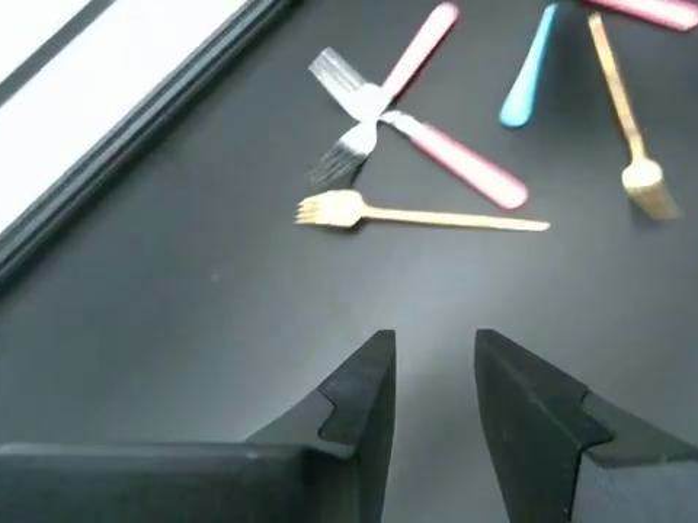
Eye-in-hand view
how far do I still have to push forward to be even with the gold fork at x=415, y=218
Answer in a sentence. The gold fork at x=415, y=218 is 24.8 centimetres ahead.
